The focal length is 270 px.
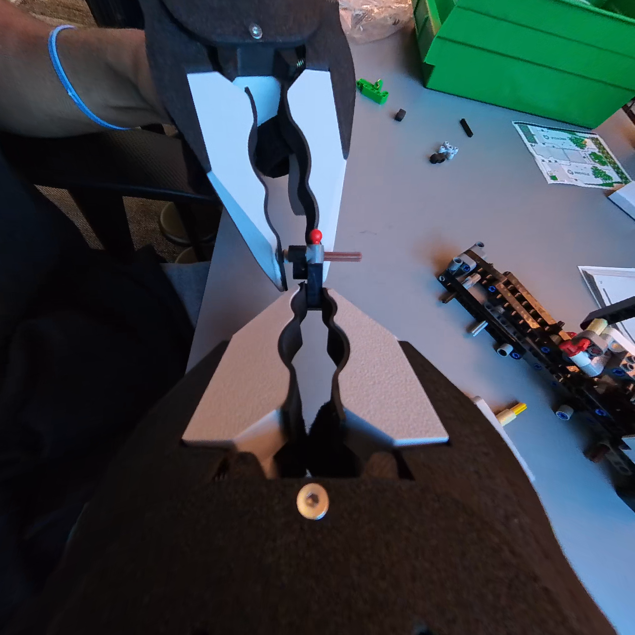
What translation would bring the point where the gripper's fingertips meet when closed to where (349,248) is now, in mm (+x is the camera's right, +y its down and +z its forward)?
(28, -43, 73)

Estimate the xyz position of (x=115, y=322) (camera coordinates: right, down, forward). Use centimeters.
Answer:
(-19.2, 0.5, 25.3)

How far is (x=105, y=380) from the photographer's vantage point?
0.227 metres

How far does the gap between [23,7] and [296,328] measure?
2.585m

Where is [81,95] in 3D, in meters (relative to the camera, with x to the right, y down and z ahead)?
(-0.180, -0.169, 0.203)

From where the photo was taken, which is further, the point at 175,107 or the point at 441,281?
the point at 441,281

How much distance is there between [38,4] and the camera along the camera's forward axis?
1446mm

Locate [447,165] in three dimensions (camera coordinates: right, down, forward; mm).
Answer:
(145, -169, 297)

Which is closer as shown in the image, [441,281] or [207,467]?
[207,467]

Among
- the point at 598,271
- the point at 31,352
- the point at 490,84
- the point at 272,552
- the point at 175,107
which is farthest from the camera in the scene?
the point at 490,84

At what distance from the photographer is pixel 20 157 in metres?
0.250

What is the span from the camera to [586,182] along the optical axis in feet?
1.082

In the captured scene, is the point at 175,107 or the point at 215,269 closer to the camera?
the point at 175,107

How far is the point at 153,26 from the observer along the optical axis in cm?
11.1

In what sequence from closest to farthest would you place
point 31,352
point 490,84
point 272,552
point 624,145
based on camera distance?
point 272,552
point 31,352
point 490,84
point 624,145

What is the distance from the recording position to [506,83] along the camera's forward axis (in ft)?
1.128

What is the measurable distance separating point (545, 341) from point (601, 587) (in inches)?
5.64

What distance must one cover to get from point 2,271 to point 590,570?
1.358 ft

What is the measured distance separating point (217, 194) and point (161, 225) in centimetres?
107.4

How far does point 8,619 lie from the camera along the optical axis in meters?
0.168

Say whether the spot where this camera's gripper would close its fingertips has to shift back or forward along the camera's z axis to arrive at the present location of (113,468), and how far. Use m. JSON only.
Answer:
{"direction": "back", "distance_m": 0.094}

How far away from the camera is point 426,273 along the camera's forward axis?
0.752ft

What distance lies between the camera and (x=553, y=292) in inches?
9.61

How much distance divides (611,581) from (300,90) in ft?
1.050

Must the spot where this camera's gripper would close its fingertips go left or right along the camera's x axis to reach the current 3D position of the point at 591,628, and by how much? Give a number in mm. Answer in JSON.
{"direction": "right", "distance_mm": 41}

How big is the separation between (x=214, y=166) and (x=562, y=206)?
37.3cm

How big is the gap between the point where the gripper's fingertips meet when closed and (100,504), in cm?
12.0
